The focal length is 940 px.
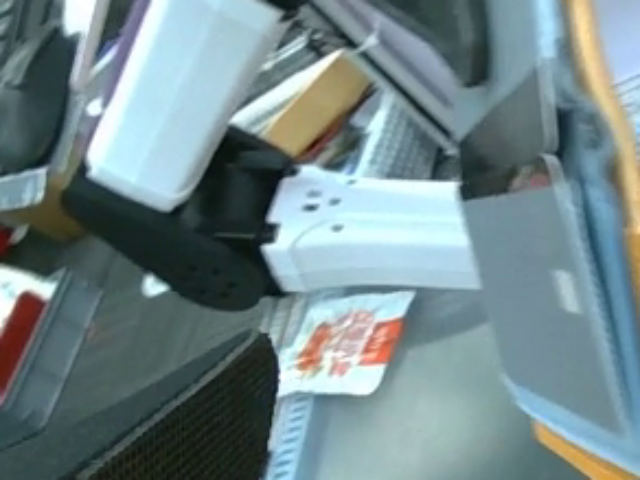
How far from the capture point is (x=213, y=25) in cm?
42.7

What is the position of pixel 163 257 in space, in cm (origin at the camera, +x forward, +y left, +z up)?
(55.9, 8.3, -1.0)

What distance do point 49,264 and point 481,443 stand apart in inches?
138.18

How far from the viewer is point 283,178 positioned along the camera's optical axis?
570mm

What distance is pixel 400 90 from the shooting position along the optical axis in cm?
85.7

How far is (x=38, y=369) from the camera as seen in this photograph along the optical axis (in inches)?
141.52

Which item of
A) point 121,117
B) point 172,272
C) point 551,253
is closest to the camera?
point 551,253

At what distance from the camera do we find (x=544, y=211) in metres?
0.172

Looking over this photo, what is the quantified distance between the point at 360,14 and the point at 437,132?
13.3 cm

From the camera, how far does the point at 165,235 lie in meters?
0.543

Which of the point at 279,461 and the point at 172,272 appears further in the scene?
the point at 279,461

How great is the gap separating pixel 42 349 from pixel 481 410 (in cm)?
312.8

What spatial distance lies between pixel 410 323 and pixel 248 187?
1.078ft

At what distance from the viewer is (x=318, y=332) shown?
0.936m

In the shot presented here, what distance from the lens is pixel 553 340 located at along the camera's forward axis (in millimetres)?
181

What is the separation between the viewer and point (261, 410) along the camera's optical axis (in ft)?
0.481

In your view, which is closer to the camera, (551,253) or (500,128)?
(551,253)

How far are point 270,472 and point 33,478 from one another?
0.796 meters

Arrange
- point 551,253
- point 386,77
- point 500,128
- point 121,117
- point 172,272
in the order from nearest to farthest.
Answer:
point 551,253 < point 500,128 < point 121,117 < point 172,272 < point 386,77

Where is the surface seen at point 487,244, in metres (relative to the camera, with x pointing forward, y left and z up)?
(0.211, -0.038, -0.001)

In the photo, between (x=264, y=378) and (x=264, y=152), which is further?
(x=264, y=152)

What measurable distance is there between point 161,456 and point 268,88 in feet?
3.097

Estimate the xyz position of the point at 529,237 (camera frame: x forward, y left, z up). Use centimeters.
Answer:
(18.2, -4.1, 0.0)
